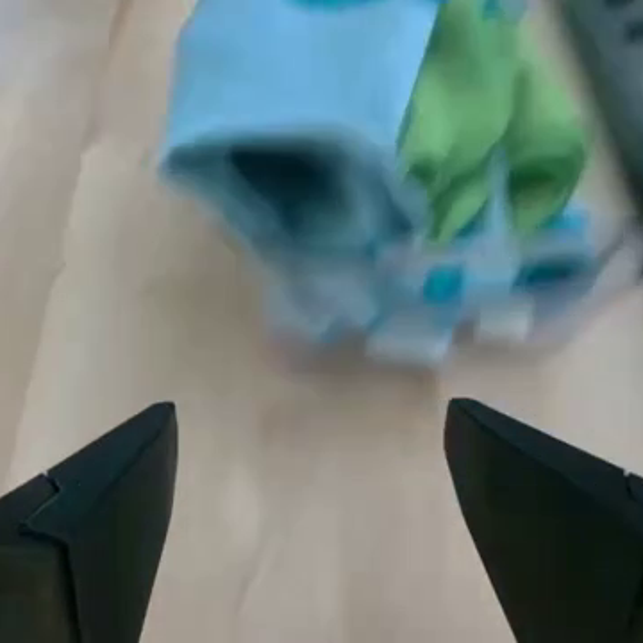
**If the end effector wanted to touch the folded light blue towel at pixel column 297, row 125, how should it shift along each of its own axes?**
0.004 metres to the right, 0.050 metres up, 0.109 metres forward

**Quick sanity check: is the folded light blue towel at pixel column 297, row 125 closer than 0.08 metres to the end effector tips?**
no

